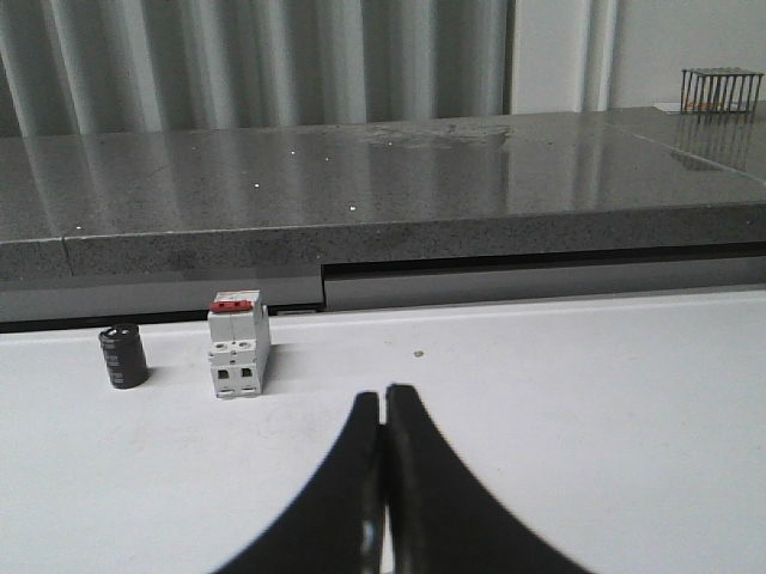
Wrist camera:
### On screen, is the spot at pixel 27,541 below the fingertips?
Yes

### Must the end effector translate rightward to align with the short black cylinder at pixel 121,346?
No

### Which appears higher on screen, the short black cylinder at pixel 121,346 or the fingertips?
The short black cylinder at pixel 121,346

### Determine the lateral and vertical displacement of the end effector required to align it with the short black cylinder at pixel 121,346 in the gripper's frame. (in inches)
8.2 in left, then 5.8 in down

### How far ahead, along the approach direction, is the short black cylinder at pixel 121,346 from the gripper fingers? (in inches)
~12.6 in

